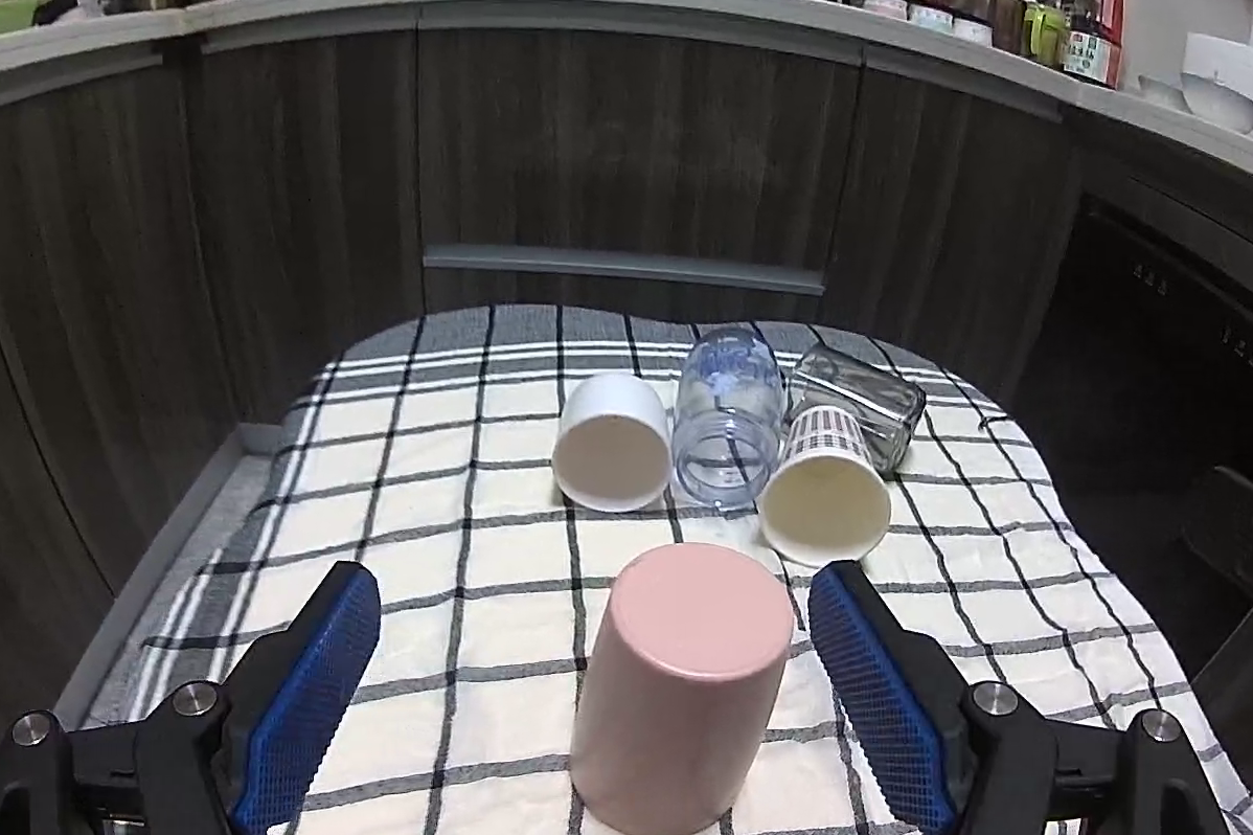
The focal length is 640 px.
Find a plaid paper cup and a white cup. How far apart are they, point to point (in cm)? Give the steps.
Plaid paper cup: pixel (824, 495), depth ~ 33.3 cm
White cup: pixel (613, 443), depth ~ 35.7 cm
Gap across the image ~ 11.9 cm
Depth gap = 35.7 - 33.3 = 2.4 cm
Total distance = sqrt(gap across the image**2 + depth gap**2) = sqrt(11.9**2 + 2.4**2) = 12.1 cm
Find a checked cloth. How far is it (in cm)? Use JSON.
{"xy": [446, 526], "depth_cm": 35.6}
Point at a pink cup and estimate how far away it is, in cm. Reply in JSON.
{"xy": [678, 689], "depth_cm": 16.7}
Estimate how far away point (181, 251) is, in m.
0.830
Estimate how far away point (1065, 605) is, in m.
0.309
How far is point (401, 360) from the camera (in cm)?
51.2
